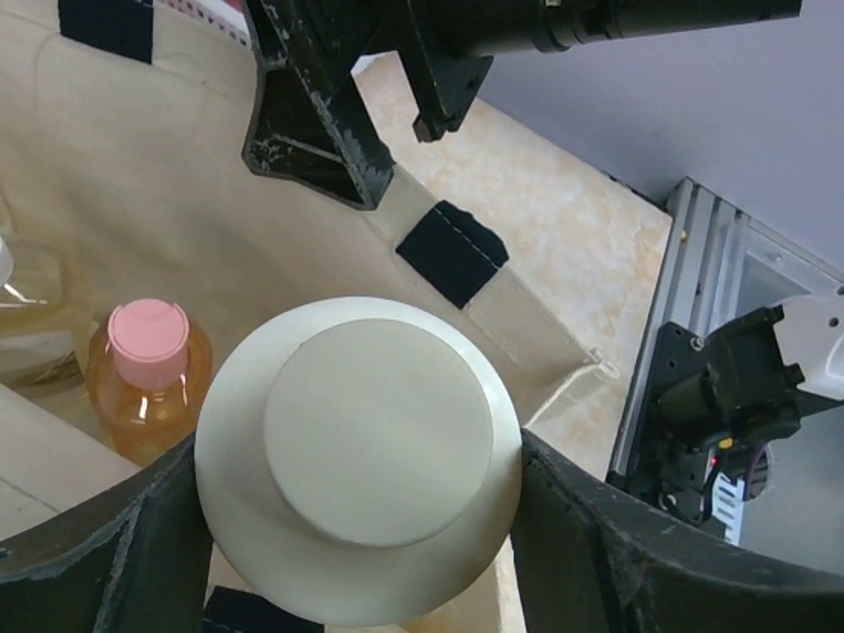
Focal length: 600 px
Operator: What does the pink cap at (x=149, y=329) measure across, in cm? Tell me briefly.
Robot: Just about 2.9 cm.
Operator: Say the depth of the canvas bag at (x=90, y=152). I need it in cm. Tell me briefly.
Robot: Close to 30.0 cm.
